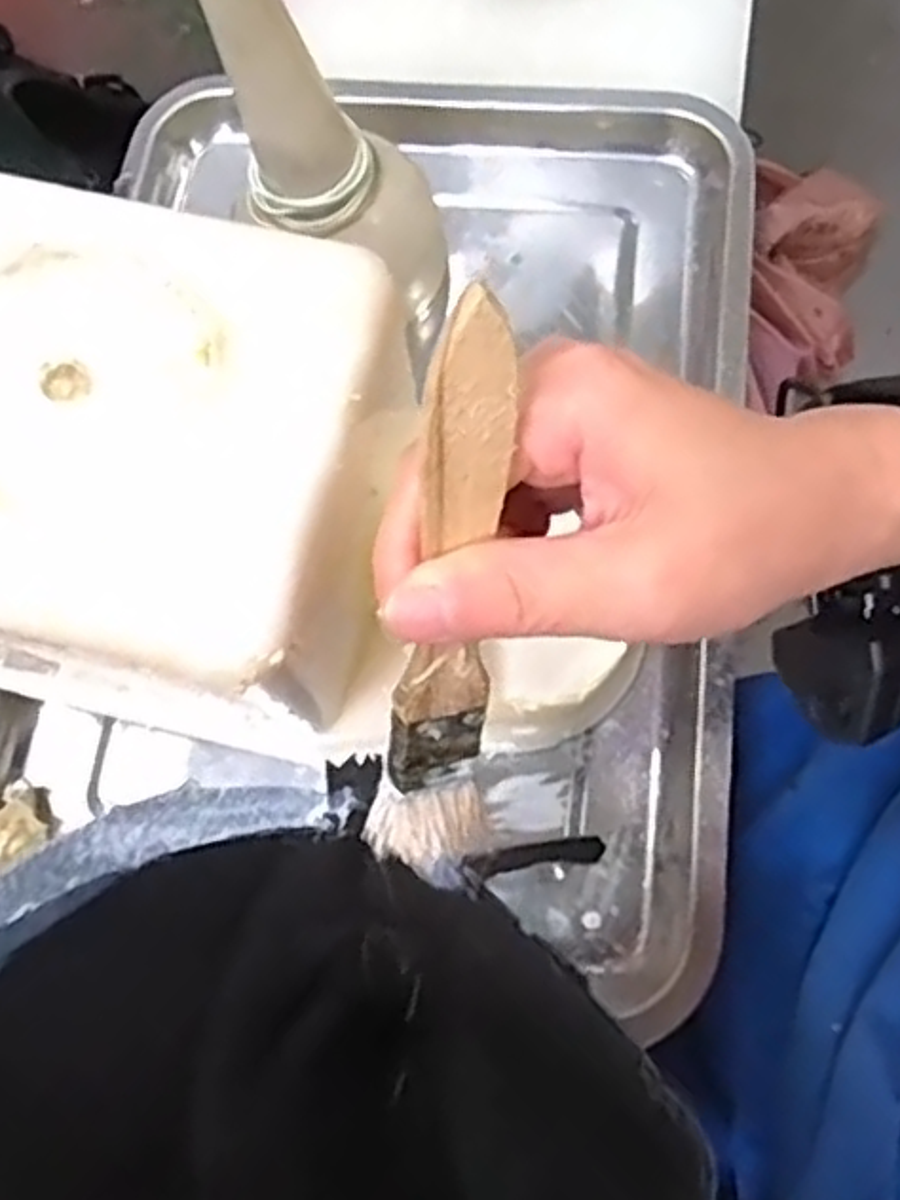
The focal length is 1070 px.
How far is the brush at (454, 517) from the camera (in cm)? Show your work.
Opposite edges: (498, 302), (420, 876)
Physical size parallel to the image plane ≈ 12.2 cm
Size in the image = sqrt((498 - 420)^2 + (876 - 302)^2) = 579 px
Depth = focal length * physical size / size in the image = 1070 * 12.2 / 579 = 22.5 cm
